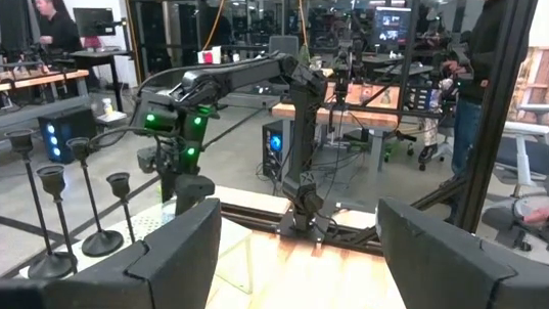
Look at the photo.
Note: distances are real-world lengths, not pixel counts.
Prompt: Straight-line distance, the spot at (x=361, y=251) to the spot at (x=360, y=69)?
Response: roughly 1.78 meters

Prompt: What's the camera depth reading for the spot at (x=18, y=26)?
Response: roughly 2.36 meters

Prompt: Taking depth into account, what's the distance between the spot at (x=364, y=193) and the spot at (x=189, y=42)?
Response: roughly 2.64 meters

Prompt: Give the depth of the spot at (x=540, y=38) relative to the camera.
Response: roughly 3.48 meters

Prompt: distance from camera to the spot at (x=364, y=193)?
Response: roughly 2.49 meters

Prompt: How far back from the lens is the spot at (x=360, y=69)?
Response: roughly 2.39 meters

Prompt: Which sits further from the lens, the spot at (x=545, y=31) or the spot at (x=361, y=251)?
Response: the spot at (x=545, y=31)

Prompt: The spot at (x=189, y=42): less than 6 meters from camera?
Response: yes

